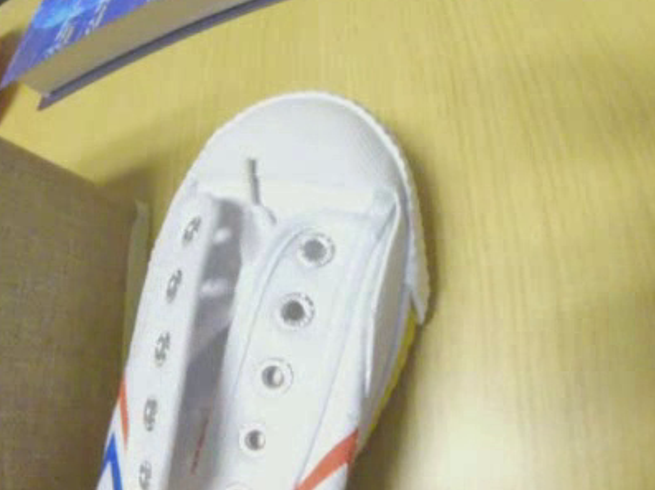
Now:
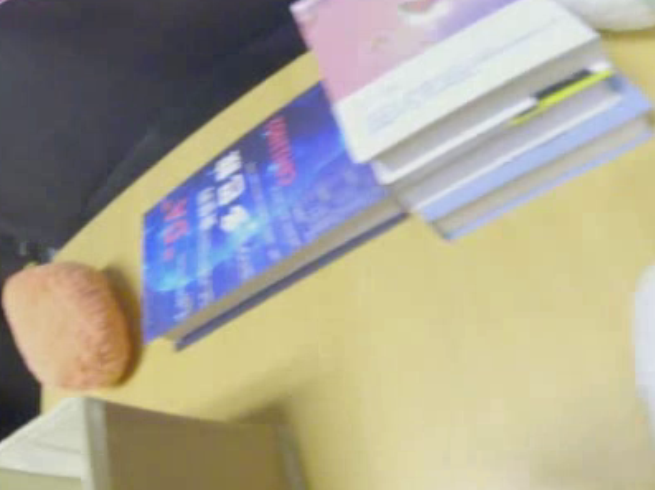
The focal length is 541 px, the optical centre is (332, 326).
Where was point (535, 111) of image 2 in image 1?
out of view
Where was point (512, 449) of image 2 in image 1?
[521, 300]
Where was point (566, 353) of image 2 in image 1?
[644, 161]
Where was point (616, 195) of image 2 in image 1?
out of view
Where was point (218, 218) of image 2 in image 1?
out of view
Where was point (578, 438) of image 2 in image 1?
[646, 302]
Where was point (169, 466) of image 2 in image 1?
out of view
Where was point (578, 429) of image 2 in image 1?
[648, 287]
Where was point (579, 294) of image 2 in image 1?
out of view
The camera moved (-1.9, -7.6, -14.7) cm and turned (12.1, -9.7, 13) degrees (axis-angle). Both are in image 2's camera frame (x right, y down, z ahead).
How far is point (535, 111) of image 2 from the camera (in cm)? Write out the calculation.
Same point in image 1: out of view, so can't triangulate
Depth by eye ≈ 27.9 cm
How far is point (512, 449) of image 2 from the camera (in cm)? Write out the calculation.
Same point in image 1: (521, 300)
Lens distortion: too large to triangulate
Depth by eye ≈ 30.0 cm
